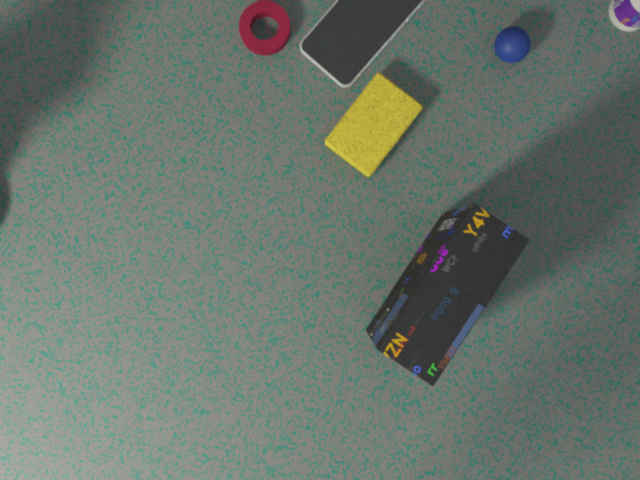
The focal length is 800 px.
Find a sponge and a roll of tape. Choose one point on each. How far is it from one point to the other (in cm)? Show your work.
Sponge: pixel (373, 125), depth ≈ 88.6 cm
Roll of tape: pixel (260, 12), depth ≈ 89.6 cm
Offset in the image plane ≈ 17.9 cm
Depth offset = 89.6 - 88.6 = 1.0 cm
Total distance = √(offset in the image plane² + depth offset²) = √(17.9² + 1.0²) = 17.9 cm
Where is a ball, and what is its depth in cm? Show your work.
Location: (512, 44)
Opposite edges: (499, 57), (525, 31)
Size in the image = √((525 - 499)² + (57 - 31)²) = 37 px
Actual size ≈ 3.9 cm
Distance = focal length · actual size / size in the image = 800 · 3.9 / 37 = 84.3 cm
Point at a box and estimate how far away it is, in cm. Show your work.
Location: (445, 290)
Opposite edges: (396, 362), (492, 216)
Size in the image = √((492 - 396)² + (362 - 216)²) = 175 px
Actual size ≈ 15.7 cm
Distance = focal length · actual size / size in the image = 800 · 15.7 / 175 = 71.8 cm
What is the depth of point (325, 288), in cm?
91.0
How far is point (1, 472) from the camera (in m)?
0.907
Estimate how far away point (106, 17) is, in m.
0.914
